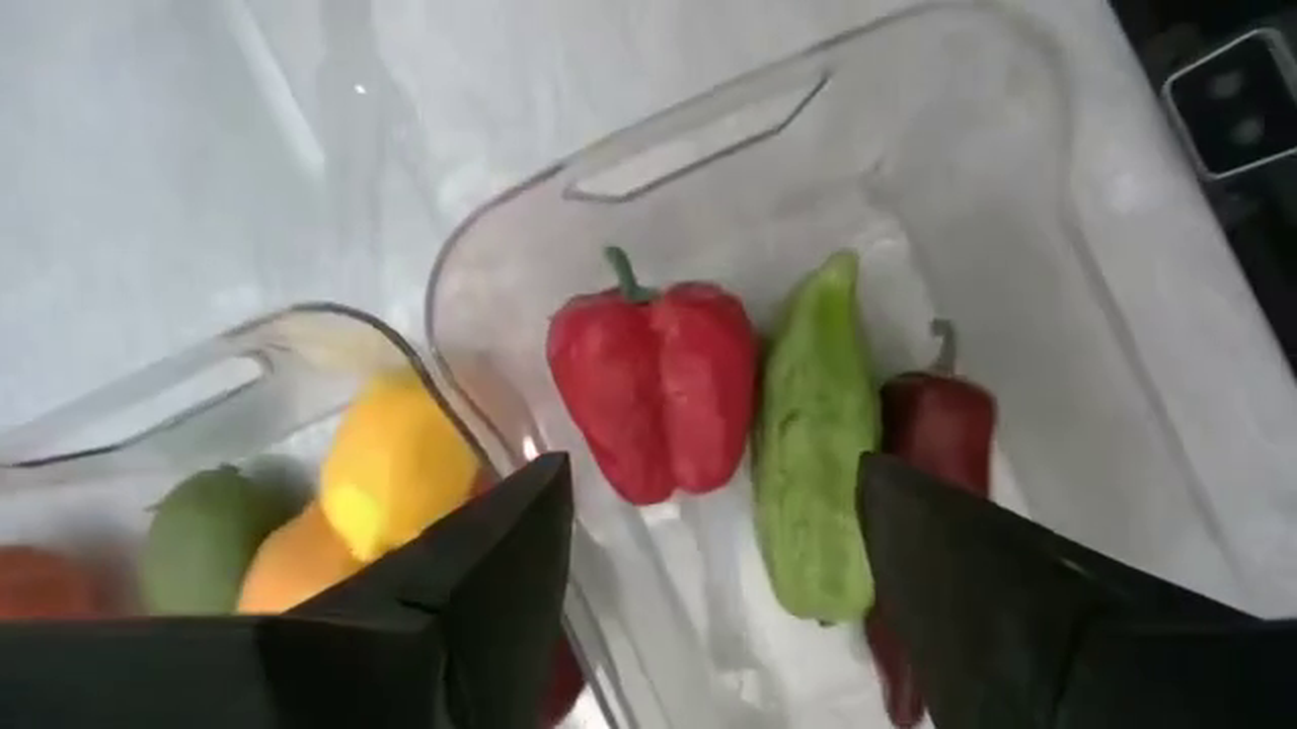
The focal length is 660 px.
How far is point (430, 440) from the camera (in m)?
0.22
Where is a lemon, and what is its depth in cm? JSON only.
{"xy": [398, 468], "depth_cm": 21.6}
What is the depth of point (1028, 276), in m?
0.26
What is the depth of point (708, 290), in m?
0.22
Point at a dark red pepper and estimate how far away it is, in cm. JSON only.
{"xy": [939, 412], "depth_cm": 20.6}
